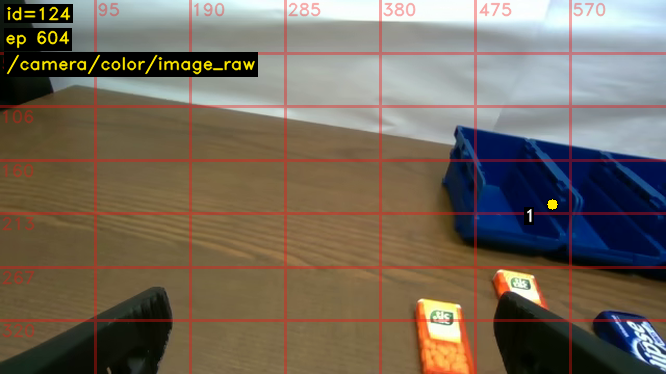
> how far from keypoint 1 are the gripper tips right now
roughly 37 cm
